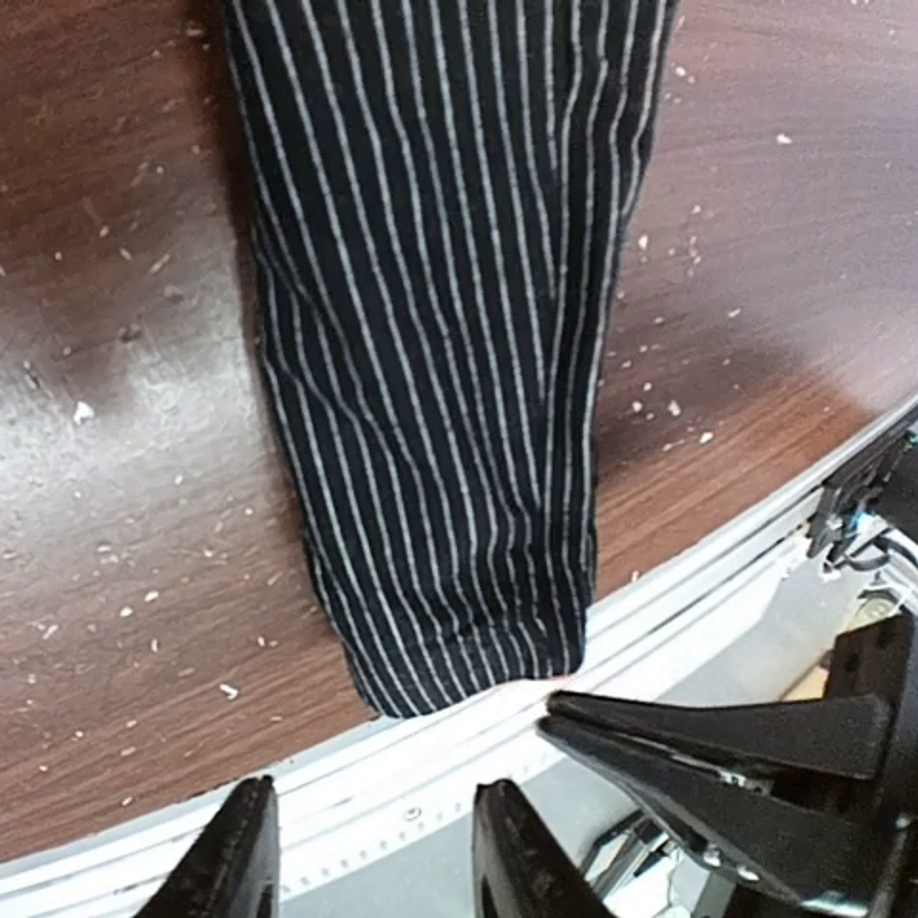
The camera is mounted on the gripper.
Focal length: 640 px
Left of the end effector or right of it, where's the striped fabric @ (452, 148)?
right

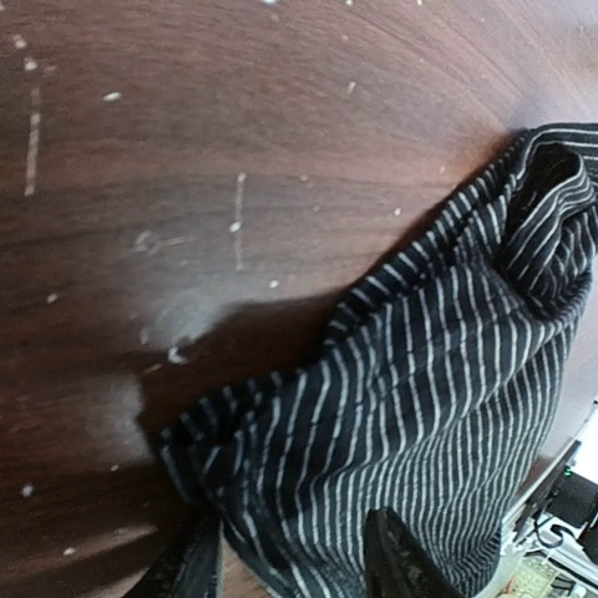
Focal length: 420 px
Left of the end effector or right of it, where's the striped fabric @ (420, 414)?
right

